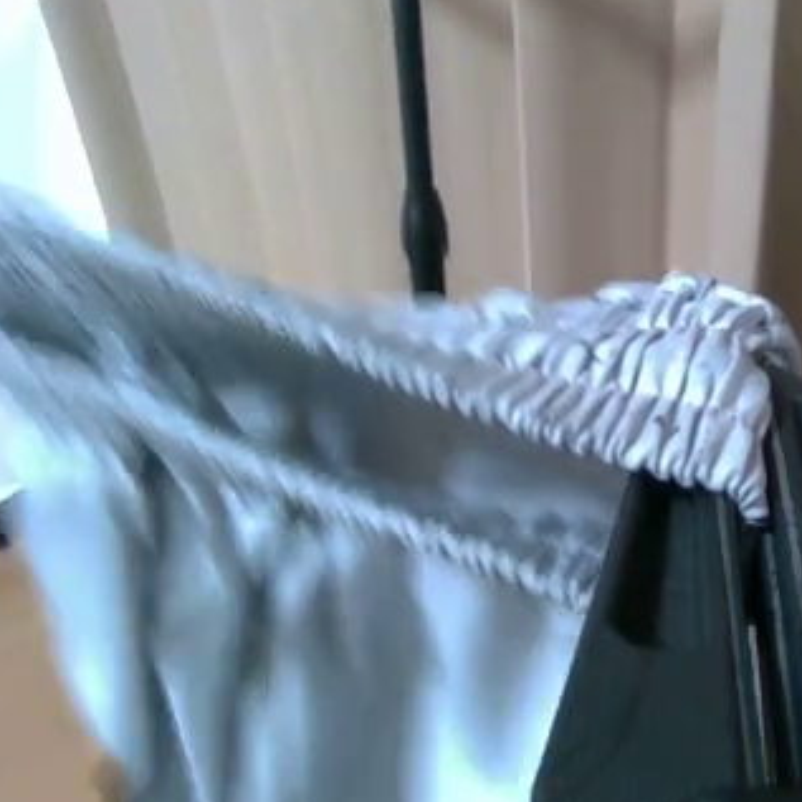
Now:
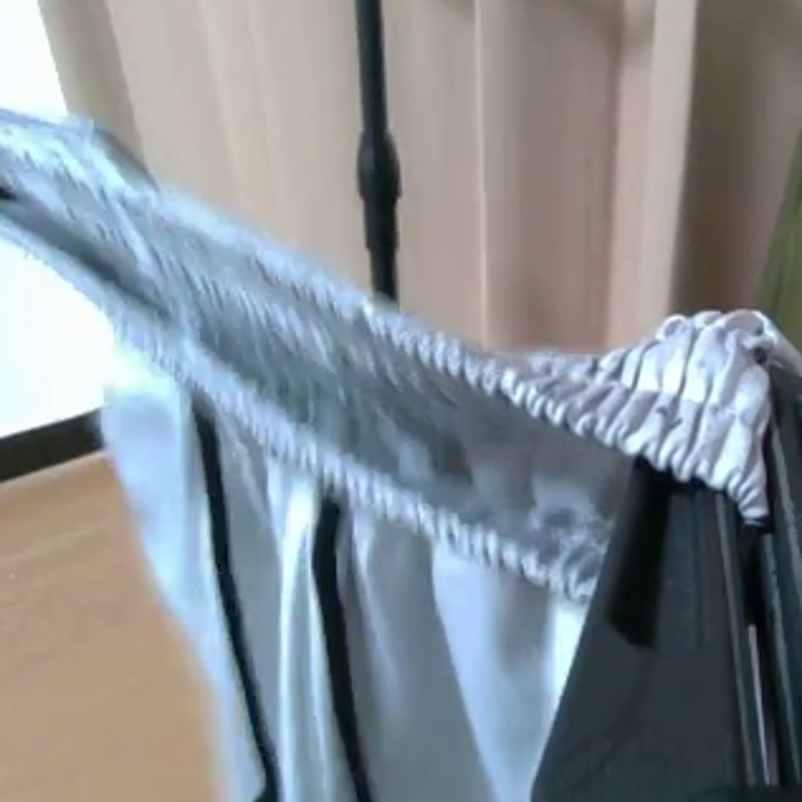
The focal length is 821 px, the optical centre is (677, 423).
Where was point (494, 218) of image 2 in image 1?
[542, 266]
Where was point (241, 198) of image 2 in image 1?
[276, 252]
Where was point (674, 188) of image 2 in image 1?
[742, 235]
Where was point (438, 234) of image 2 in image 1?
[483, 283]
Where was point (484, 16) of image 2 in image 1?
[529, 59]
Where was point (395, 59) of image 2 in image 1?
[435, 106]
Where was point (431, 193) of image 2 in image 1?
[474, 242]
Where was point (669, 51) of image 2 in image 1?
[735, 92]
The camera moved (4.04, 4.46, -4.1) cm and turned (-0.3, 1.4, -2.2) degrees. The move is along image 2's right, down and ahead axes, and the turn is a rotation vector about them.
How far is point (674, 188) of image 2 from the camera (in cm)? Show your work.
In image 1: (742, 235)
Lens distortion: small
Without the rotation = (742, 235) rotated by (0.3, -1.4, 2.2) degrees = (729, 233)
Shift in x = 729 - 674 = 55 px
Pixels from centre = 729 - 677 = 52 px
Depth = (focal length * move right - pixels from centre * move ahead) / shift = (821 * 4.04 - 52 * (-4.1)) / 55 = (3316.84 - (-213.2)) / 55 = 3530.04 / 55 = 64.2 cm
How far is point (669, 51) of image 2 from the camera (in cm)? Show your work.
In image 1: (735, 92)
Lens distortion: small
Without the rotation = (735, 92) rotated by (0.3, -1.4, 2.2) degrees = (728, 90)
Shift in x = 728 - 669 = 59 px
Pixels from centre = 728 - 677 = 51 px
Depth = (focal length * move right - pixels from centre * move ahead) / shift = (821 * 4.04 - 51 * (-4.1)) / 59 = (3316.84 - (-209.1)) / 59 = 3525.94 / 59 = 59.8 cm
